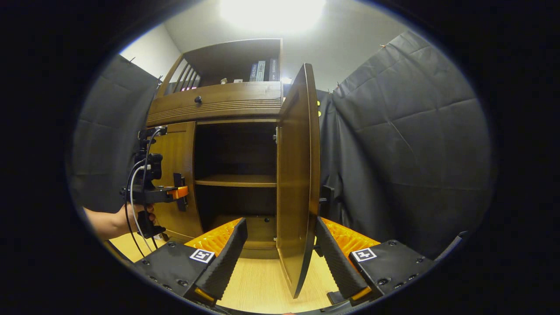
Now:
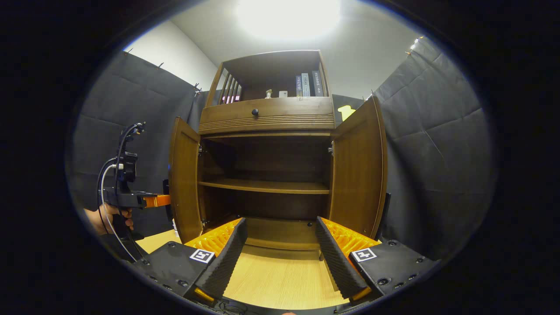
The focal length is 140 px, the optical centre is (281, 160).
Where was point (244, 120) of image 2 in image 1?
[187, 108]
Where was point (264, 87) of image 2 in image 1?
[220, 76]
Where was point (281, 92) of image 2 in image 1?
[235, 81]
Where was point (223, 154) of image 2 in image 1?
hidden
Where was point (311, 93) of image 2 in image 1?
[264, 80]
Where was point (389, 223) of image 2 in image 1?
[355, 218]
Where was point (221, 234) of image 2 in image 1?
on the gripper
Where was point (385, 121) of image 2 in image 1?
[349, 113]
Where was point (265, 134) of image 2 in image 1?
[206, 123]
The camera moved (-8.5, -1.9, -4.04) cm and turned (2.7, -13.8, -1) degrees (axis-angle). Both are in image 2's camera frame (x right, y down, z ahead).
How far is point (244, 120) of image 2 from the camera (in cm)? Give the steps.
In image 1: (187, 108)
Lens distortion: too large to triangulate
Depth ≈ 50.7 cm
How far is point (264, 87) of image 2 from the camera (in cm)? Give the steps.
In image 1: (220, 76)
Lens distortion: too large to triangulate
Depth ≈ 90.6 cm
